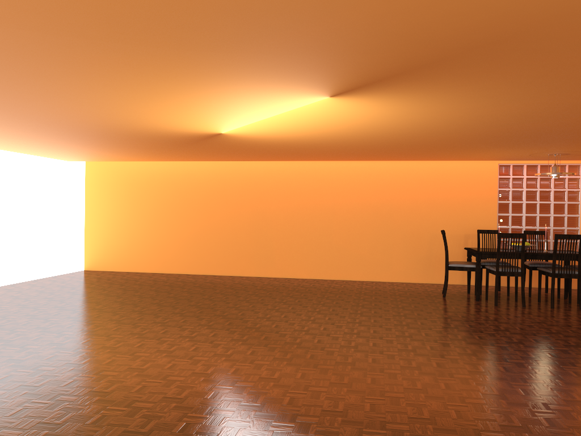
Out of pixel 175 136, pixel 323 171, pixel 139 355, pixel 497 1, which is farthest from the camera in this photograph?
pixel 323 171

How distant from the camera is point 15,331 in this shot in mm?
4018

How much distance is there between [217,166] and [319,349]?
4.67m

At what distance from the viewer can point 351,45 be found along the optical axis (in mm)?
2183

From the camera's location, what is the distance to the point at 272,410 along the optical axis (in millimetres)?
2503

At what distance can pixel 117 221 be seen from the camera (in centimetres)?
804

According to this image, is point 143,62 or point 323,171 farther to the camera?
point 323,171

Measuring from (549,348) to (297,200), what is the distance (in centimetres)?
437

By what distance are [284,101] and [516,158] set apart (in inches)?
167

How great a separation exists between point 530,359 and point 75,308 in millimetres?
4087

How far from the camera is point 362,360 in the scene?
3375mm

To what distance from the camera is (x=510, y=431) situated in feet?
7.55

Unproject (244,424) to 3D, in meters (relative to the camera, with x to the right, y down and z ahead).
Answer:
(-0.21, 0.96, 2.34)

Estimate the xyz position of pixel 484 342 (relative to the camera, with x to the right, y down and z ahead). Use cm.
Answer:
(152, 97, 393)

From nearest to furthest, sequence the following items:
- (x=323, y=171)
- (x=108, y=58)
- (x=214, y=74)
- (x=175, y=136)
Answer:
(x=108, y=58), (x=214, y=74), (x=175, y=136), (x=323, y=171)

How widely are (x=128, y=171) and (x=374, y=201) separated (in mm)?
3885

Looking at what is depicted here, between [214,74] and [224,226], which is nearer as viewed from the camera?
[214,74]

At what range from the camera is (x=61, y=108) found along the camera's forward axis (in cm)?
363

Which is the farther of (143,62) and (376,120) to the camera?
(376,120)

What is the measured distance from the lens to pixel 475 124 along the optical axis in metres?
4.03

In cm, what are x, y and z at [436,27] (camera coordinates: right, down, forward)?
(57, -74, 196)

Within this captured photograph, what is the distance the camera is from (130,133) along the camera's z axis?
4.76m

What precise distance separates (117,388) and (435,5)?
96.7 inches
